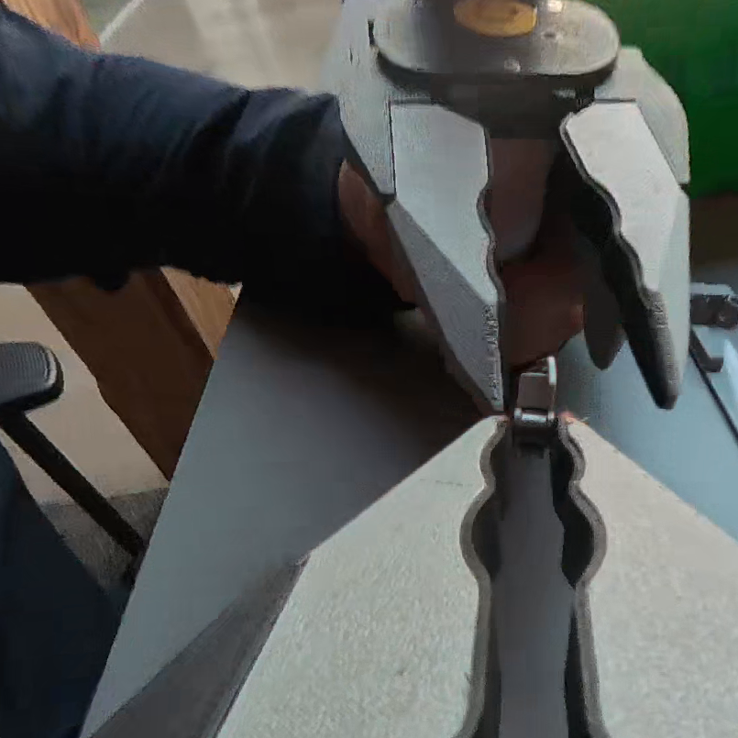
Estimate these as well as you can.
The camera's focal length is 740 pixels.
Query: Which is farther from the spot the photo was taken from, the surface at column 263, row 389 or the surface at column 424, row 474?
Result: The surface at column 263, row 389 is farther.
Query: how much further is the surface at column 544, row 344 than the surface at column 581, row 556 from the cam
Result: The gap is 6.0 inches.
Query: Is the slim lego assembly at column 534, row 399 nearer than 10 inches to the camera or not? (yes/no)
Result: yes
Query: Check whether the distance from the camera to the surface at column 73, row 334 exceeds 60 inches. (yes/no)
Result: no
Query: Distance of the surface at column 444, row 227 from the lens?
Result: Approximately 7.3 inches.
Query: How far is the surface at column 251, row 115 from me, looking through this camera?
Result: I'd say 14.5 inches.
